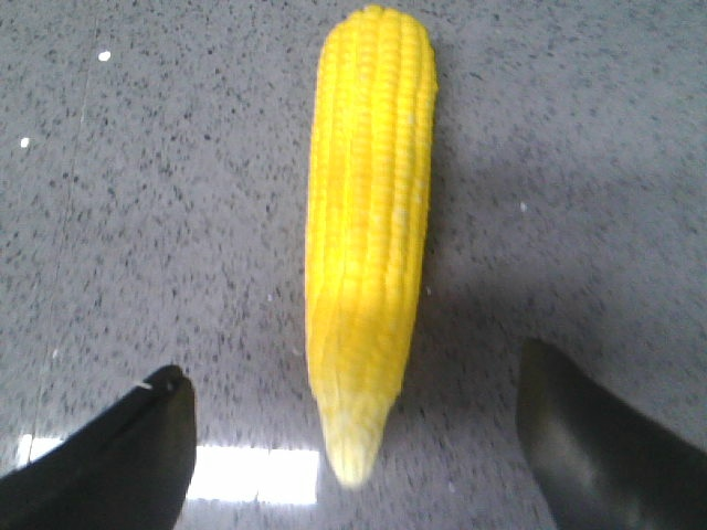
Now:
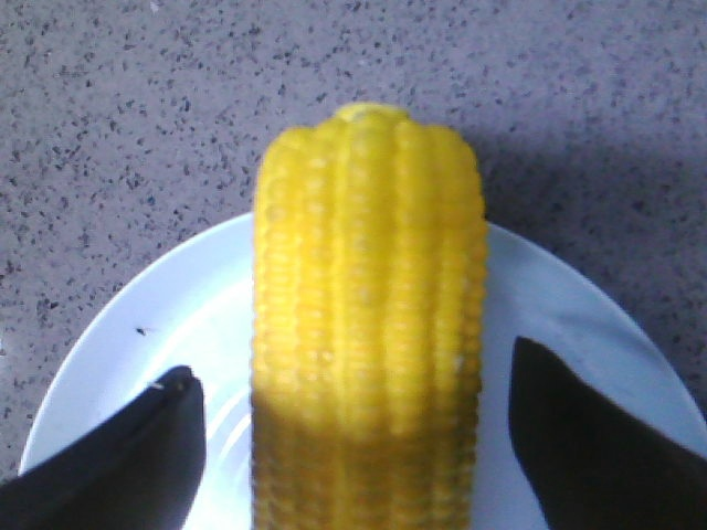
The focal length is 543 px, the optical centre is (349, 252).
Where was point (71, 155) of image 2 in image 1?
out of view
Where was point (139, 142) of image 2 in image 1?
out of view
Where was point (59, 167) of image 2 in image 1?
out of view
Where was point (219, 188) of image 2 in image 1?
out of view
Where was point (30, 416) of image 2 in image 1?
out of view
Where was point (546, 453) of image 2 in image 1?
on the gripper
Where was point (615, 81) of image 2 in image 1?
out of view
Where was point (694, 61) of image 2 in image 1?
out of view
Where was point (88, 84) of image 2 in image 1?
out of view
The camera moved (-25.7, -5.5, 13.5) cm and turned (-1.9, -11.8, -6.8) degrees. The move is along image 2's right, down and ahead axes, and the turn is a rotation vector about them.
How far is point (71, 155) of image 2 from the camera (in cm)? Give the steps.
In image 1: out of view, so can't triangulate
Depth ≈ 18.9 cm
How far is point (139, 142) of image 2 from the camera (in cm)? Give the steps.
In image 1: out of view, so can't triangulate
Depth ≈ 18.5 cm
